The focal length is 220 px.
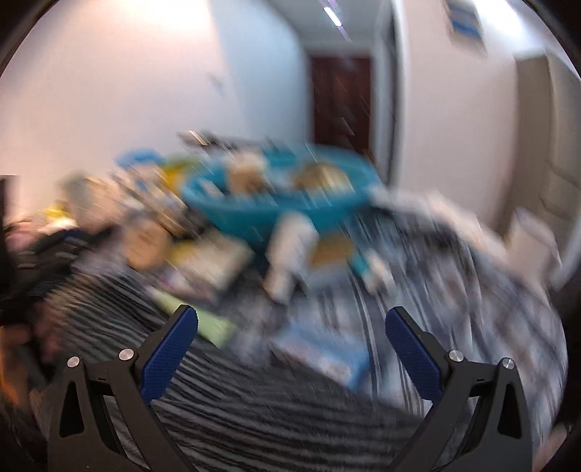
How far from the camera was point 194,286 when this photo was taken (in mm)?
232

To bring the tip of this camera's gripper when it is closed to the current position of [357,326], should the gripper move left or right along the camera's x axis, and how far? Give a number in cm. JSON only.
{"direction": "right", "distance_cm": 6.7}

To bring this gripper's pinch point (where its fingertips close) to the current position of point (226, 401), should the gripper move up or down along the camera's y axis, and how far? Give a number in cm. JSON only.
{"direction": "down", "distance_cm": 7.8}

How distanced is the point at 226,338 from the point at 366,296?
0.156 meters

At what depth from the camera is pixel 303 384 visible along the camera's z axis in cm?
14.3

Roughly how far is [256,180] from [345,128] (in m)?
3.919

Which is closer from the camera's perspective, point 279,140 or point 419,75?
point 419,75

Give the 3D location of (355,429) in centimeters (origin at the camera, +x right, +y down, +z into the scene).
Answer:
(4.6, 13.2, 11.2)

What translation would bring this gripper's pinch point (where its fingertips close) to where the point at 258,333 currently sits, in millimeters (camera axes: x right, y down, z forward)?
(-32, 51, 74)

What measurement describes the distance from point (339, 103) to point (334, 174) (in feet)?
12.798

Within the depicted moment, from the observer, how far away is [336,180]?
32.7 cm

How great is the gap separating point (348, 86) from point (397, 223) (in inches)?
155.68

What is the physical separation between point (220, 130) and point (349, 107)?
294.2 cm

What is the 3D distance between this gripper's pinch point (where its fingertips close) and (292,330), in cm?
6.9

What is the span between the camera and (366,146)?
3.638 metres

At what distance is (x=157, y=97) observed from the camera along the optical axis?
0.789 metres

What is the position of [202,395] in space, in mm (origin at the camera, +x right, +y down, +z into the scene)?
(-65, 114, 128)

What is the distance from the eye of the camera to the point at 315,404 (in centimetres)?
12.8

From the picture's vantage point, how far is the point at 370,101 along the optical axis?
3123 mm

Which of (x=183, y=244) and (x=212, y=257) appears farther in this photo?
(x=183, y=244)

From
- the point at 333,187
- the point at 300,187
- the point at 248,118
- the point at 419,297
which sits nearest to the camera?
the point at 419,297

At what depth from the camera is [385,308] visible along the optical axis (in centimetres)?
21.5

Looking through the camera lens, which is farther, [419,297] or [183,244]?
[183,244]

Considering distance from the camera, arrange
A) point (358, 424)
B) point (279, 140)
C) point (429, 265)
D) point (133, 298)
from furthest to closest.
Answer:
point (279, 140) → point (429, 265) → point (133, 298) → point (358, 424)

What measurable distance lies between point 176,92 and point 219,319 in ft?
4.123

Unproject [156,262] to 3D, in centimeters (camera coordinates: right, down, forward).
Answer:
(-19.6, 2.9, 28.5)

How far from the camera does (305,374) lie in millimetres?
162
